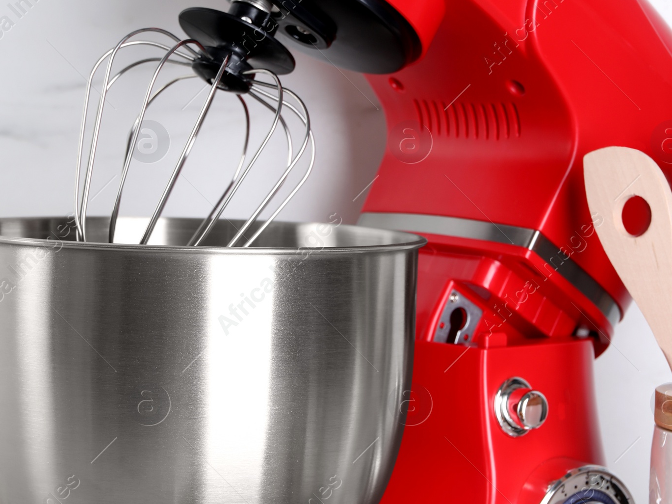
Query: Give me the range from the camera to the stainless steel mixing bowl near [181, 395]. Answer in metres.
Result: roughly 0.653 m
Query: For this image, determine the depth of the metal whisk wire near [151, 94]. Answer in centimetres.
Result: roughly 87.4 cm
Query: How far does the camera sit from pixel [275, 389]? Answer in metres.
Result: roughly 0.664 m
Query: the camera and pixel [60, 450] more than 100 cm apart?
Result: nope
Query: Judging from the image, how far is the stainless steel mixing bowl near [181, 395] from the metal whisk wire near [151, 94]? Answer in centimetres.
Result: roughly 26.6 cm
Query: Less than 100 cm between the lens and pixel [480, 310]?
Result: yep
